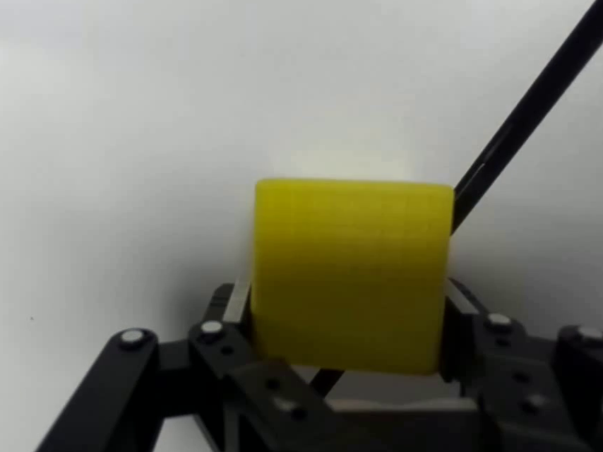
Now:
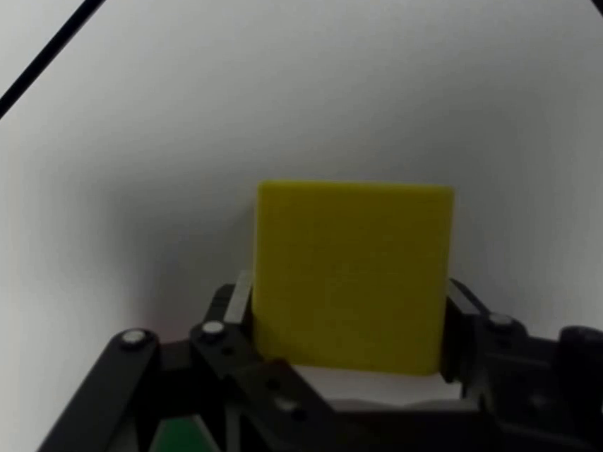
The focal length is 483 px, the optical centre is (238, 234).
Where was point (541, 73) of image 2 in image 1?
out of view
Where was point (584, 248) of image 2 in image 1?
out of view
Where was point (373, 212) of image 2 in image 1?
moved
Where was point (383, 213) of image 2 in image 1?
moved
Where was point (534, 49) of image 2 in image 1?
out of view
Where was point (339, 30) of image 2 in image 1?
out of view
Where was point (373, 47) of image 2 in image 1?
out of view
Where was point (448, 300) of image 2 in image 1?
on the gripper
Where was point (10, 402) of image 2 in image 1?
out of view
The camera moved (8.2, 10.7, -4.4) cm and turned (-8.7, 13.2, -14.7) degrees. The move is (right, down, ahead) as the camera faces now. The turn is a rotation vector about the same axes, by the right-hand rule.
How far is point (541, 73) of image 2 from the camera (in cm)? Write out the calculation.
Match in image 1: out of view, so can't triangulate
Depth by eye ≈ 20.6 cm
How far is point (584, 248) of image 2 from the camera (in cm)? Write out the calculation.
Match in image 1: out of view, so can't triangulate
Depth by eye ≈ 22.3 cm
